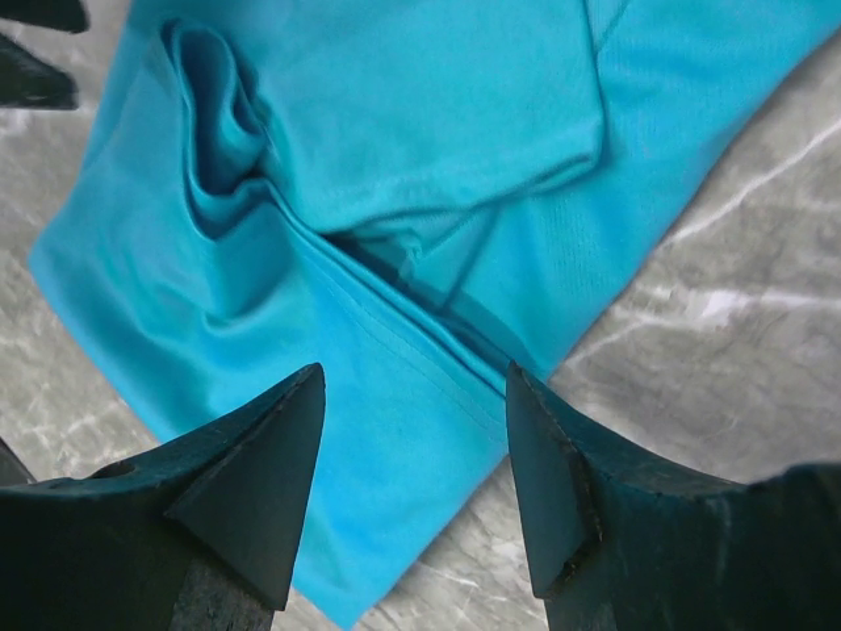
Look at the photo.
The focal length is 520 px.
Q: how far are the fingertips from the teal cloth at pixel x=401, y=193? Use centimeters. Don't use digits.
Seven centimetres

